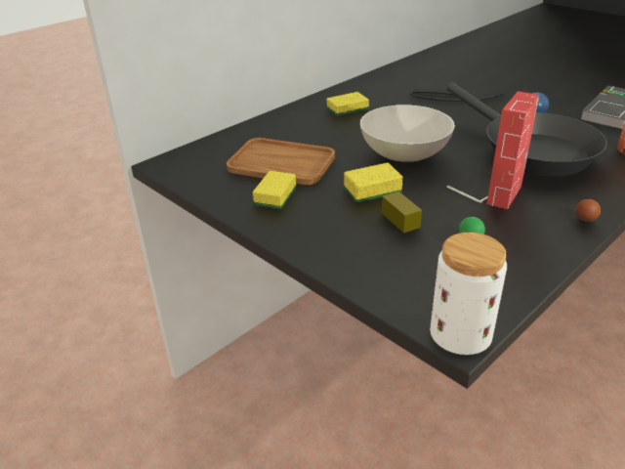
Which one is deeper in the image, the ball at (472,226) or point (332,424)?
point (332,424)
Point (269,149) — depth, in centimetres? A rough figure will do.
131
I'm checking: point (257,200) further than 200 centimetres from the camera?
No.
